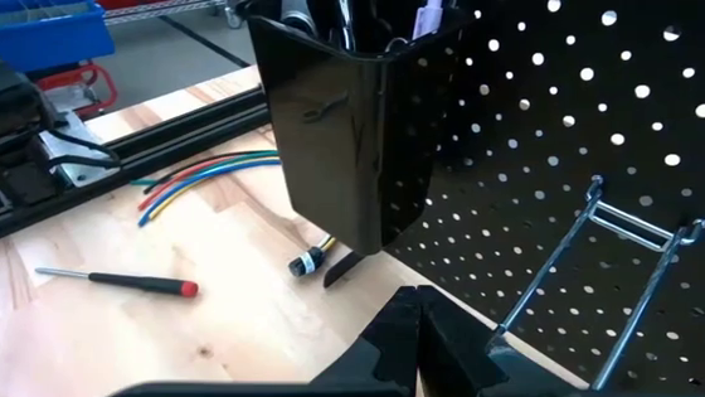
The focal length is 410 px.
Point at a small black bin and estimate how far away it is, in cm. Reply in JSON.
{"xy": [356, 101], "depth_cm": 18.0}
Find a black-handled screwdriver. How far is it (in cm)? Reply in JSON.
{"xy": [178, 287], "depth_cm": 37.6}
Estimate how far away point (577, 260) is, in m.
0.257
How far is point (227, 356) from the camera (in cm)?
34.3
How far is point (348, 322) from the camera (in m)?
0.369
